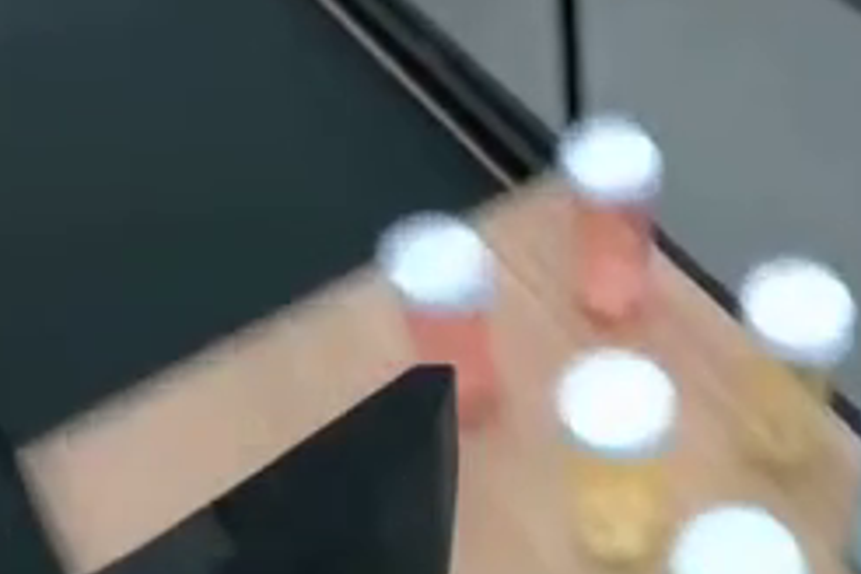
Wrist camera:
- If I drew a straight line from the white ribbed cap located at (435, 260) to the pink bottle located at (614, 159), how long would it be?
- Best guess: 59 mm.
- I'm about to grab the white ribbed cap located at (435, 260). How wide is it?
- Somewhere near 28 mm.
